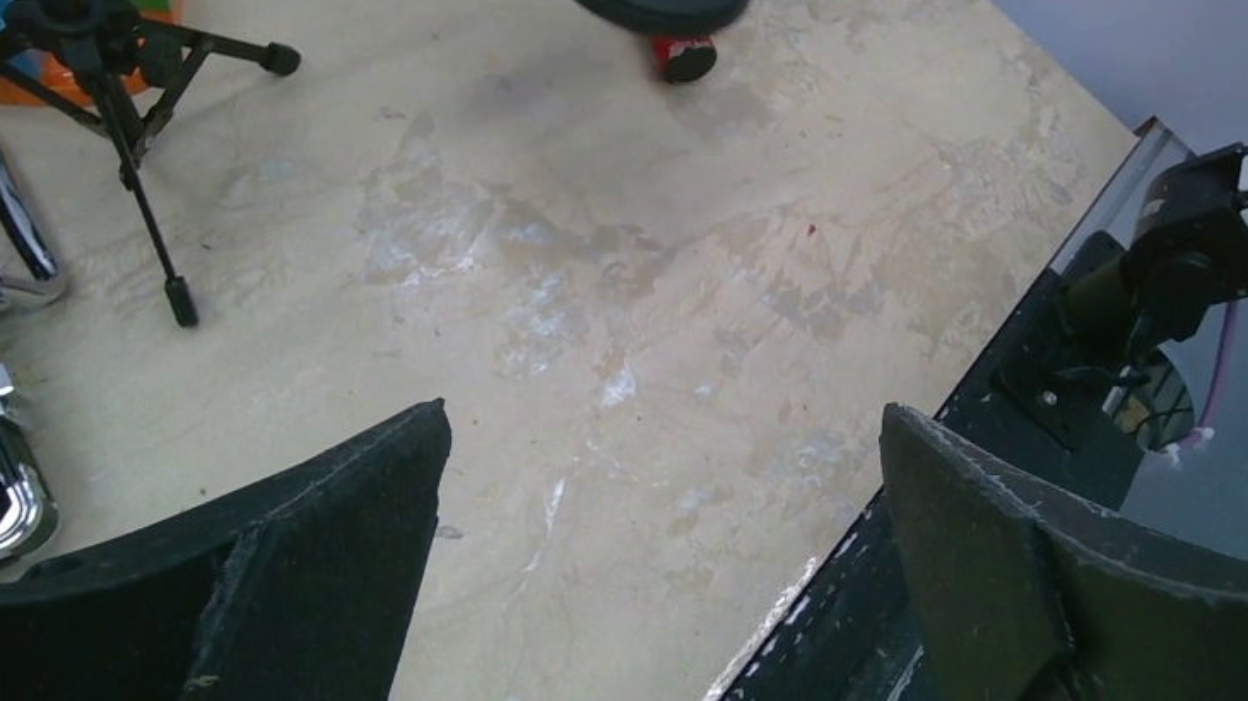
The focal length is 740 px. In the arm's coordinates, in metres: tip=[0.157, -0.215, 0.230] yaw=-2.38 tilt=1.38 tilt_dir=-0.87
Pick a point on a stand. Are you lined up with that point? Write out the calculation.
Stand: at (81, 26)
Spot straight below the gripper: (525, 585)
Offset right in the image ~ -0.202 m
Offset up in the image ~ 0.176 m
Image right, in the arm's axes = (cos(yaw), sin(yaw)) = (cos(-2.38), sin(-2.38)) = (-0.724, -0.690)
Image up, in the arm's axes = (-sin(yaw), cos(yaw)) = (0.690, -0.724)
Move = offset right * image right + offset up * image up = -0.202 * (-0.724, -0.690) + 0.176 * (0.690, -0.724) = (0.268, 0.012) m
New position = tip + move = (0.157, -0.215) + (0.268, 0.012) = (0.425, -0.203) m
Length of the move = sqrt(0.268**2 + 0.012**2) = 0.268 m
Lined up (within 0.02 m)? 0.268 >= 0.02, so no
